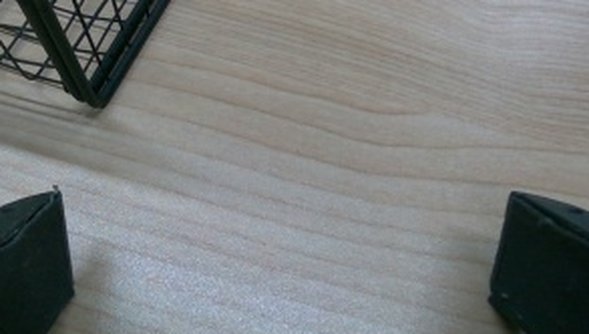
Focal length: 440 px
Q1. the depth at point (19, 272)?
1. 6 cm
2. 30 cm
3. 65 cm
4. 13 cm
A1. 1

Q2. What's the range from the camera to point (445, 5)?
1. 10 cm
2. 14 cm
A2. 2

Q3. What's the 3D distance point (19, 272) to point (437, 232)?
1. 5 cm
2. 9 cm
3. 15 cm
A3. 2

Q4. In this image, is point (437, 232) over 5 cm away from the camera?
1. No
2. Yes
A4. 2

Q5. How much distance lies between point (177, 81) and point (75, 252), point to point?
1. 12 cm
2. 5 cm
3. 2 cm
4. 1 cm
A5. 2

